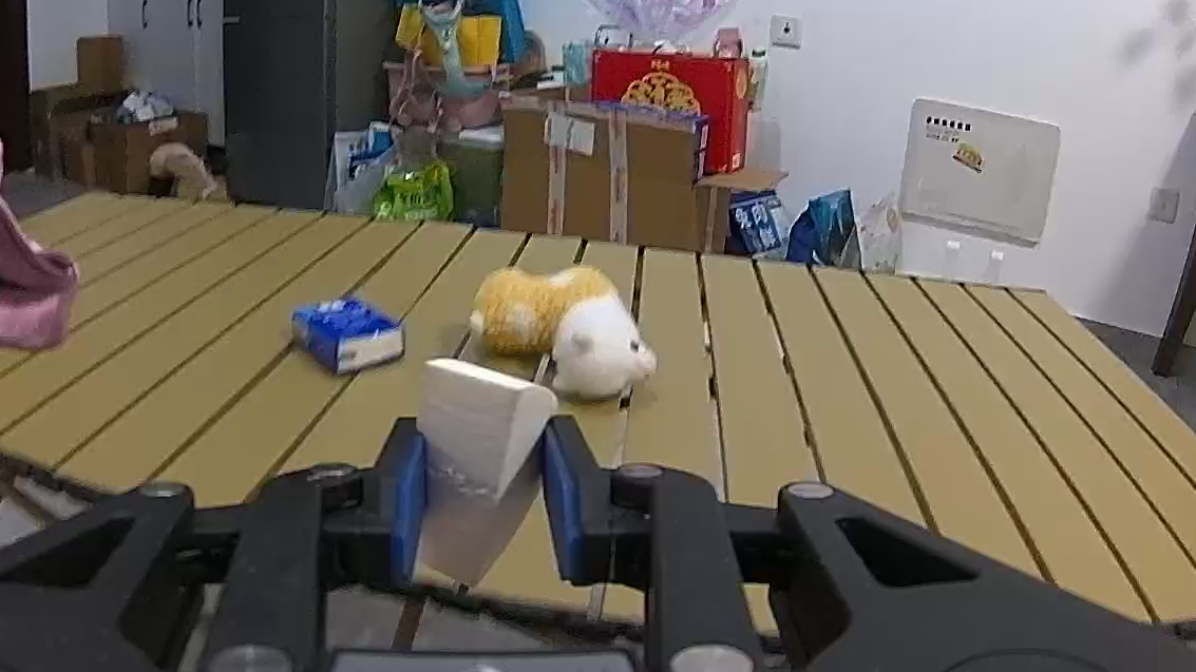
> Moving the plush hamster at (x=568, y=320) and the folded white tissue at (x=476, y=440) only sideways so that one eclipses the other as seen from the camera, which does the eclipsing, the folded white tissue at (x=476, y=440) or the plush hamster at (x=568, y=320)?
The folded white tissue.
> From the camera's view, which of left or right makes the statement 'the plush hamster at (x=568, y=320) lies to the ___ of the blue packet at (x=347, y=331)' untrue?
Left.
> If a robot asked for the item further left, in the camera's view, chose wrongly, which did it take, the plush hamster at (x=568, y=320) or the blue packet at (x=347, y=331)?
The plush hamster.
